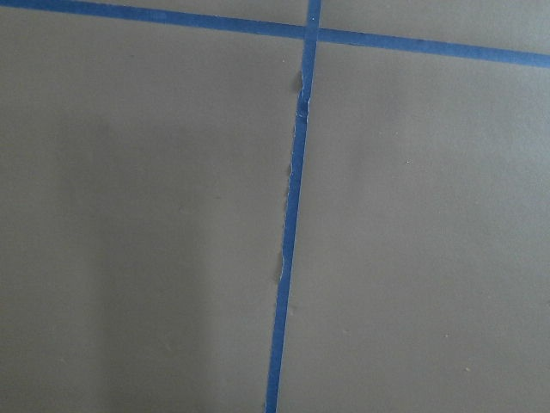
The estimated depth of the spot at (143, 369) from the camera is 34.5 cm.
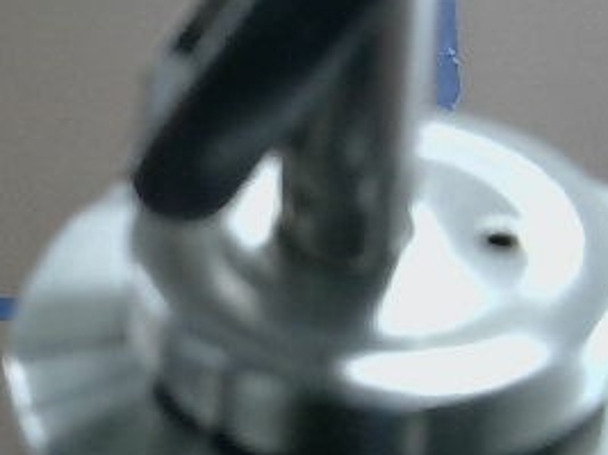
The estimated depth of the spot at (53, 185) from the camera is 37.3 cm.
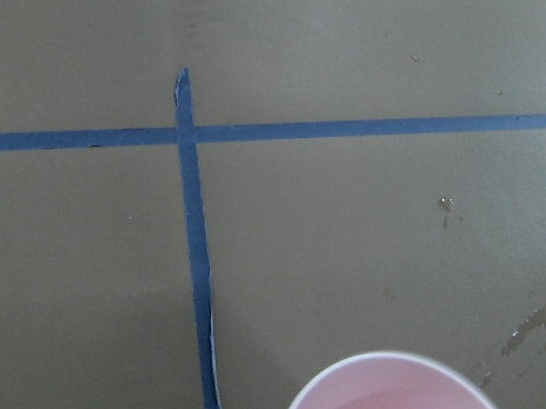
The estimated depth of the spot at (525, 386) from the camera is 30.2 cm.
